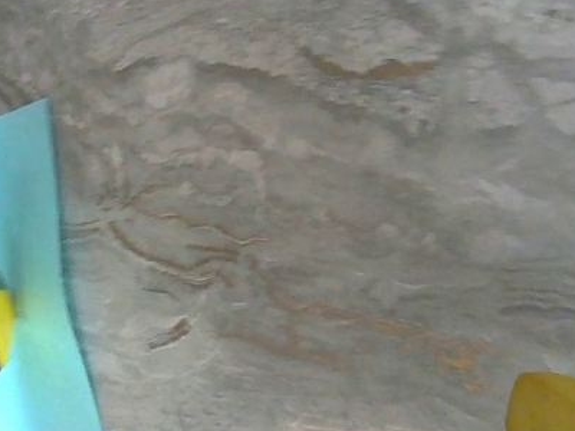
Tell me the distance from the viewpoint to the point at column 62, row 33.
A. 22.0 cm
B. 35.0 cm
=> A. 22.0 cm
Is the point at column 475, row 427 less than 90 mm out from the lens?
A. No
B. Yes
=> A. No
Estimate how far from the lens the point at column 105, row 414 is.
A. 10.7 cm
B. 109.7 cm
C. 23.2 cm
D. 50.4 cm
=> C. 23.2 cm
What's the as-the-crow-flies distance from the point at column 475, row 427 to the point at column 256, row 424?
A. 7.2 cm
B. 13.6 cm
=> A. 7.2 cm
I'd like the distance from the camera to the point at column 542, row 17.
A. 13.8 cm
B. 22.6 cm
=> A. 13.8 cm
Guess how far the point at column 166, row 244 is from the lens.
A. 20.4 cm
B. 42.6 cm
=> A. 20.4 cm
